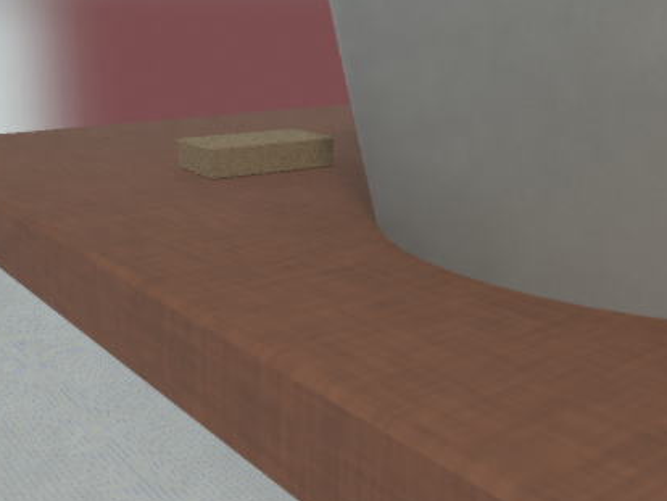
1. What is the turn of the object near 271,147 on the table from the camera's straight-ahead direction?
56 degrees
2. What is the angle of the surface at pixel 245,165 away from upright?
0 degrees
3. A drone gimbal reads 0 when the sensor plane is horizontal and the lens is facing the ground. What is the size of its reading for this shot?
74 degrees
